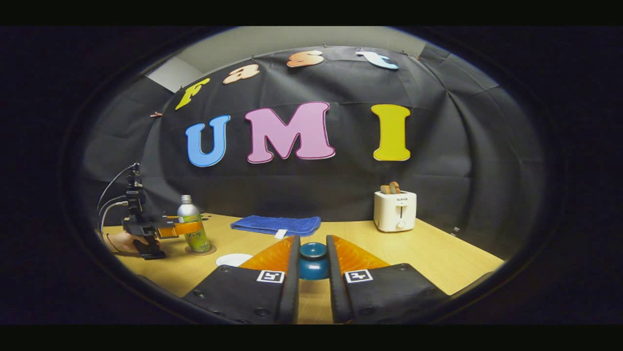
The picture puts the point at 207,229 at a depth of 47 cm.
From the point at 374,232 to the point at 207,229 it is 65 cm.
The depth at the point at 374,232 is 44 cm.
From the viewpoint of this photo, the point at 348,138 is 51 cm away.
Along the camera's viewing axis, the point at 364,84 is 43 cm out.
Along the camera's viewing axis, the point at 201,204 is 70 cm out.
When the point at 317,248 and the point at 389,191 are compared by distance to the camera, the closer is the point at 317,248.
